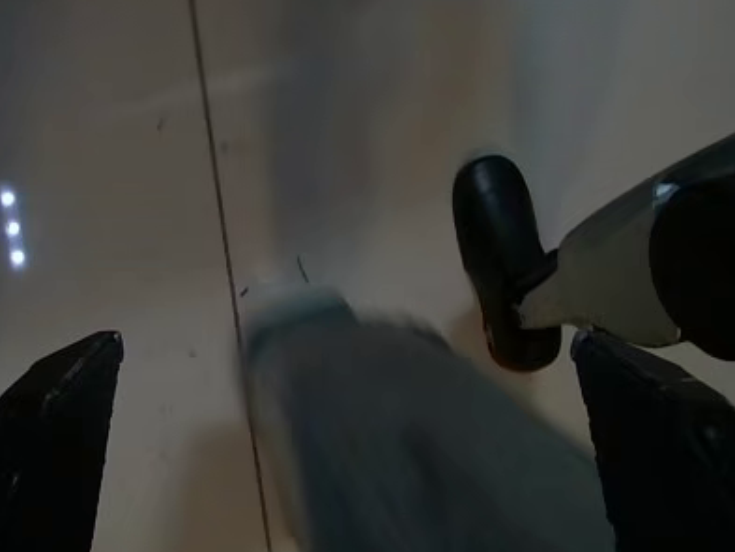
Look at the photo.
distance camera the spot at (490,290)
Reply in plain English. Roughly 24.7 inches.
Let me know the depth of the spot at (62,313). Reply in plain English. Close to 22.5 inches.
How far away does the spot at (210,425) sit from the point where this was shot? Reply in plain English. Roughly 24.3 inches.
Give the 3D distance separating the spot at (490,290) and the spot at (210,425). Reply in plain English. Roughly 10.1 inches.
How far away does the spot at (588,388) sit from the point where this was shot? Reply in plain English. I'd say 4.3 inches.
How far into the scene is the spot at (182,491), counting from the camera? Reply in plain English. The camera is 24.2 inches from the spot at (182,491).
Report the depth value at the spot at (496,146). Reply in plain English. It's about 25.6 inches away.
